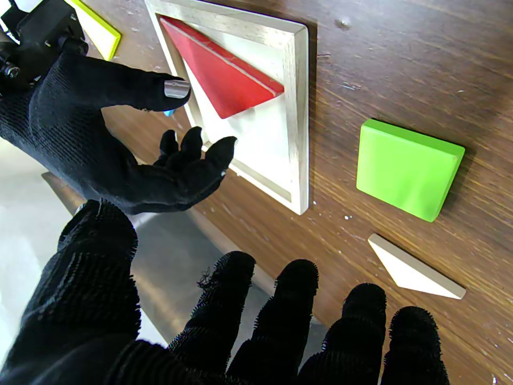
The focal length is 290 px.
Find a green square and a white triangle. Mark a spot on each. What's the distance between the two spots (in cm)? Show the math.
Green square: pixel (409, 162), depth ≈ 15.1 cm
White triangle: pixel (414, 276), depth ≈ 21.0 cm
Gap in the image plane ≈ 8.2 cm
Depth gap = 21.0 - 15.1 = 5.9 cm
Distance = √(gap in the image plane² + depth gap²) = √(8.2² + 5.9²) = 10.1 cm
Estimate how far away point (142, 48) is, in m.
0.324
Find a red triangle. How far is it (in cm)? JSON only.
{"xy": [238, 87], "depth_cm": 21.8}
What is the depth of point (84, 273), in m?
0.068
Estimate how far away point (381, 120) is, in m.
0.155
